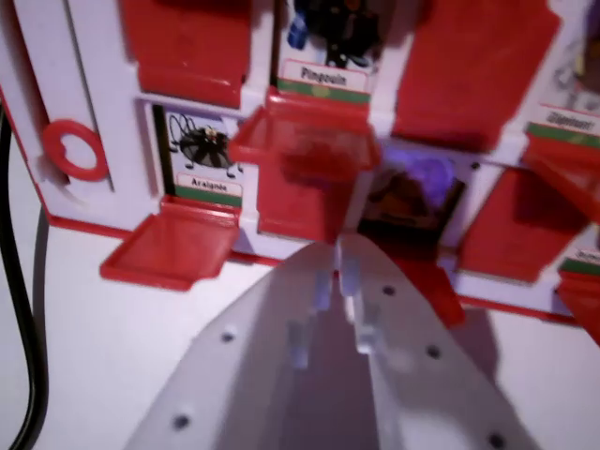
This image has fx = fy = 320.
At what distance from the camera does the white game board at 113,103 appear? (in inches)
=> approx. 3.4 in
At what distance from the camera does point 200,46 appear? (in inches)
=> approx. 3.0 in
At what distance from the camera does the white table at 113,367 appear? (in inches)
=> approx. 4.5 in
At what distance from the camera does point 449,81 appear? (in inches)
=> approx. 2.9 in
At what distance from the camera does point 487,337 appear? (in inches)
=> approx. 4.7 in
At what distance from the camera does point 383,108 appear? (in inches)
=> approx. 3.1 in
